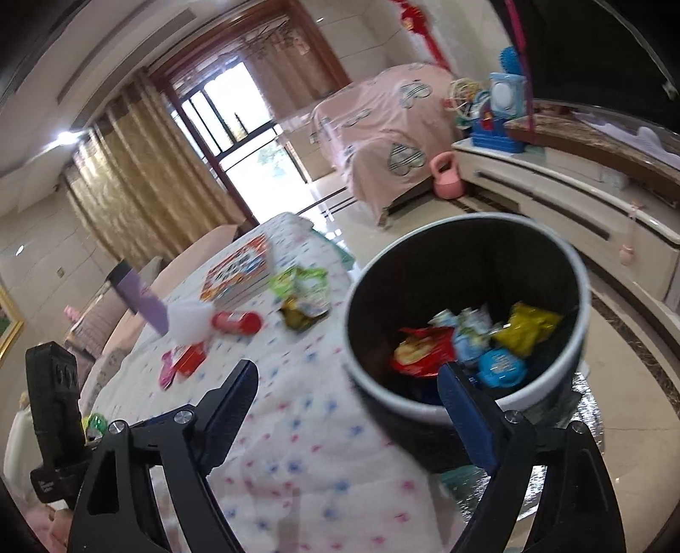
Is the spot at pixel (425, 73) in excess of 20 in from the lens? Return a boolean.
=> true
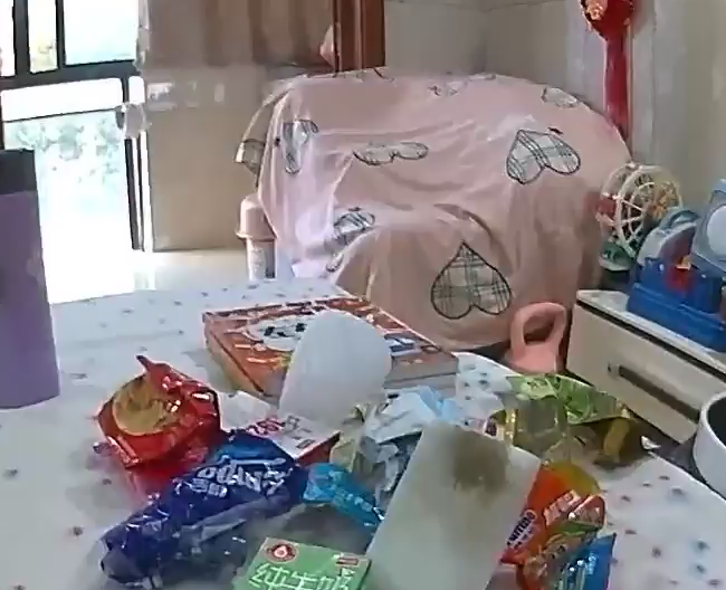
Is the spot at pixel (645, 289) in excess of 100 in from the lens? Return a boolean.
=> false
